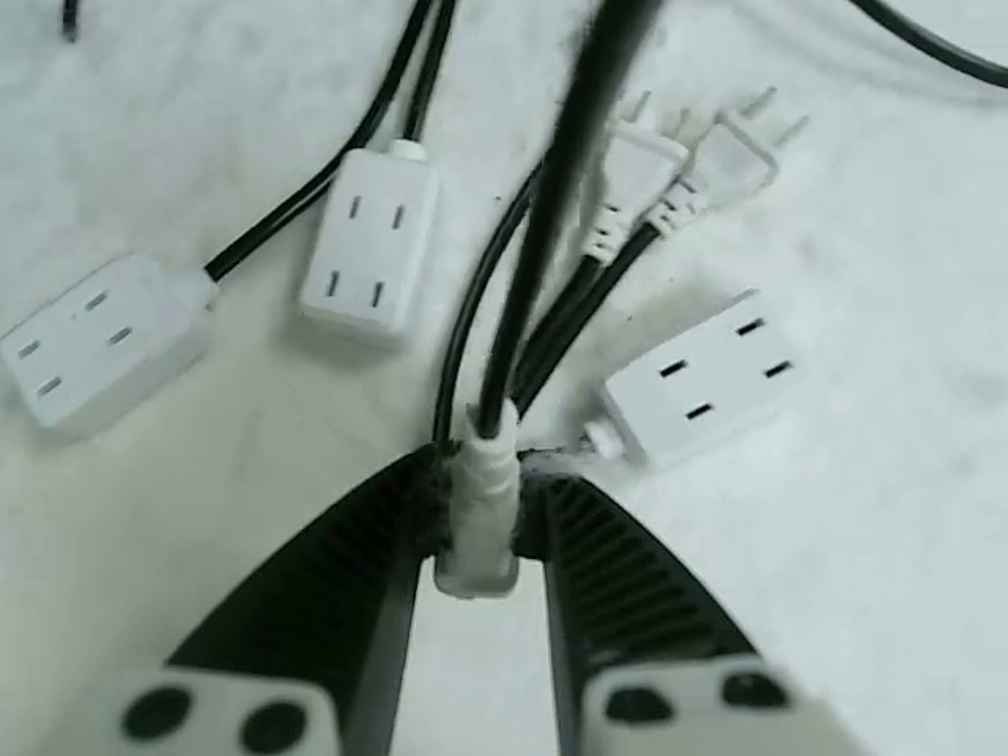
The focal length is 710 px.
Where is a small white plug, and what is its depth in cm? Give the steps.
Location: (641, 161)
Opposite edges: (602, 162), (654, 202)
Span in the image = √((654 − 602)² + (202 − 162)²) = 66 px
Real span ≈ 1.8 cm
Distance from the camera = focal length × real span ÷ span in the image = 710 × 1.8 ÷ 66 = 19.4 cm
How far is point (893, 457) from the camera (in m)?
0.183
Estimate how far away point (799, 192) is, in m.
0.202
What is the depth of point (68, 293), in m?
0.191
